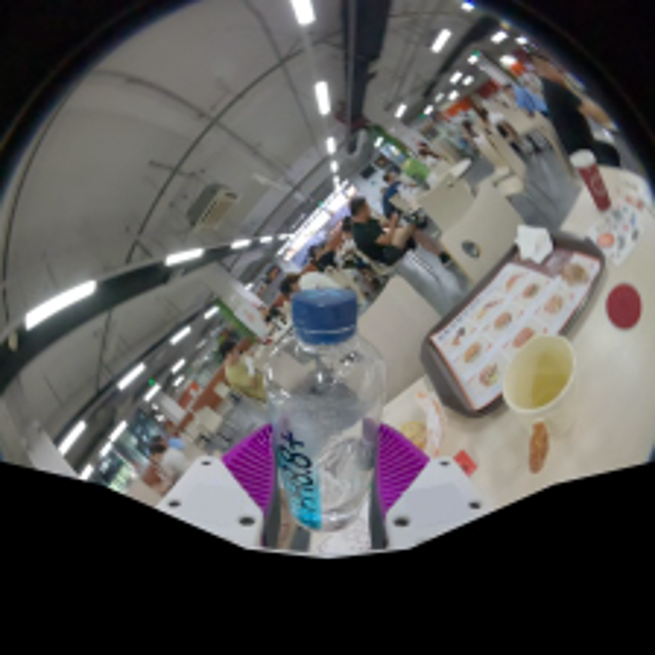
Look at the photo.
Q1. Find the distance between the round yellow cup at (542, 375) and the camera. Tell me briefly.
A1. Close to 22 centimetres.

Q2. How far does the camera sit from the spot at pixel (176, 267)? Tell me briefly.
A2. About 384 centimetres from the camera.

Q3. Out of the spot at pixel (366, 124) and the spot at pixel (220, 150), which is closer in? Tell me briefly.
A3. The spot at pixel (220, 150) is the nearer one.

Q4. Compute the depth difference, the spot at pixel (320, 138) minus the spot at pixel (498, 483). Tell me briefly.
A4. Roughly 479 centimetres farther from the camera.

